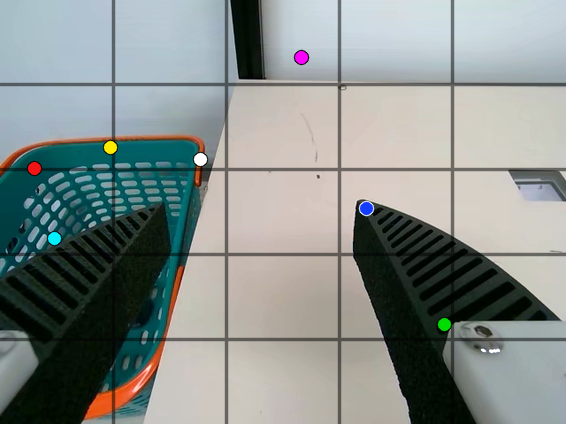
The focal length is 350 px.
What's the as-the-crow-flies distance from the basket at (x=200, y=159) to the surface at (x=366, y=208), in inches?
14.2 inches

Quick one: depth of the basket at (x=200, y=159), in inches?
17.8 inches

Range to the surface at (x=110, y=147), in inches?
21.1 inches

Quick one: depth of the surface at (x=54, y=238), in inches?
20.7 inches

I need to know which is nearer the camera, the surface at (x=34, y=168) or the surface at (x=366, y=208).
the surface at (x=366, y=208)

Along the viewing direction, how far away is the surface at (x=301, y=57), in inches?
21.9 inches

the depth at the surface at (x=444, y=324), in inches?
3.1 inches

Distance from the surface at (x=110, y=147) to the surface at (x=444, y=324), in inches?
22.2 inches

